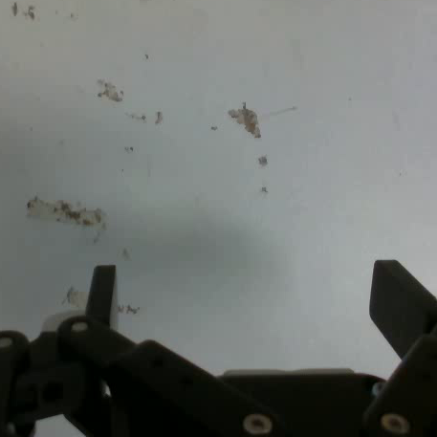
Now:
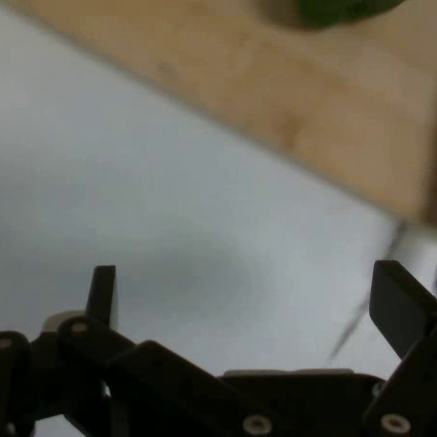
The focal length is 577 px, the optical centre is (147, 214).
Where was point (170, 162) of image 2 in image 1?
out of view
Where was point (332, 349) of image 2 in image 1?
out of view
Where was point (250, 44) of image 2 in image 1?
out of view
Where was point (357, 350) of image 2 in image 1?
out of view
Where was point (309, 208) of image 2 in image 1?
out of view
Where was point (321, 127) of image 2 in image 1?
out of view
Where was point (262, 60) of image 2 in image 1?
out of view
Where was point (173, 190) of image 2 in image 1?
out of view
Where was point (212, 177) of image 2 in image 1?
out of view
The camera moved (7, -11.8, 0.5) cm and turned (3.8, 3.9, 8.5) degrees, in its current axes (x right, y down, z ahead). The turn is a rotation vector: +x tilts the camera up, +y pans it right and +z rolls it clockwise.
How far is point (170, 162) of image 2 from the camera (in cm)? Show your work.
Match in image 1: out of view, so can't triangulate
Estimated depth ≈ 30.7 cm
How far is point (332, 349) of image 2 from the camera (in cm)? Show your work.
Match in image 1: out of view, so can't triangulate
Estimated depth ≈ 29.3 cm
